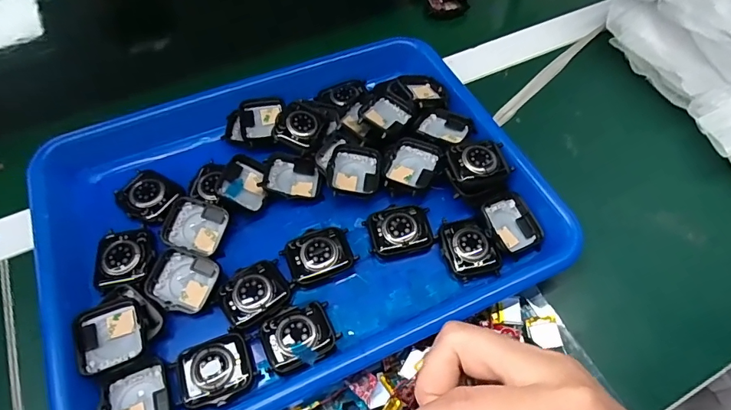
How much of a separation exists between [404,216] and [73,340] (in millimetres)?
216

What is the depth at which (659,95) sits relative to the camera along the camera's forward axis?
1.315ft

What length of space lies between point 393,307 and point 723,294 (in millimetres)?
238

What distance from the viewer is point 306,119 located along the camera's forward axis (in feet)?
1.126

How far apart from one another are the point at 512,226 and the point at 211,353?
0.709 ft

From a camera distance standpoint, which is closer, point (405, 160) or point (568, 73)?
point (405, 160)

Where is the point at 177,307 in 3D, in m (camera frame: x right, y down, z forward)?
(-0.120, 0.066, 0.283)

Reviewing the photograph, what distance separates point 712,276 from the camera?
32.1 cm

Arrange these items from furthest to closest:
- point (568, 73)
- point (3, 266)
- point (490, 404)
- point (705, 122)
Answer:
point (568, 73)
point (705, 122)
point (3, 266)
point (490, 404)

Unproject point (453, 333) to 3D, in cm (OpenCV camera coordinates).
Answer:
(3.8, 5.5, 19.0)

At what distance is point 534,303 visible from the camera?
0.968 ft

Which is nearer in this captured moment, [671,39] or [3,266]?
[3,266]

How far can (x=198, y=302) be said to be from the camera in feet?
0.941

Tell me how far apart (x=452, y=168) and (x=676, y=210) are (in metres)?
0.183

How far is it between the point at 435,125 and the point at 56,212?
0.928 feet

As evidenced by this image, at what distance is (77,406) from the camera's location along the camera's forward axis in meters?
0.241

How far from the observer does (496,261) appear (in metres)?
0.298

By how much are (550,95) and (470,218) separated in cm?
16.9

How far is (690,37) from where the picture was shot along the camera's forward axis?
37.9 cm

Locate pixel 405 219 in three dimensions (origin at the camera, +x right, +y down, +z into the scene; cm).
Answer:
(2.8, 1.0, 30.9)

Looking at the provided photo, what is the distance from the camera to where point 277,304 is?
0.930 feet

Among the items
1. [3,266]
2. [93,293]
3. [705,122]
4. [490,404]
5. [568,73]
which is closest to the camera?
[490,404]

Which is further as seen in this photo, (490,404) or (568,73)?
(568,73)
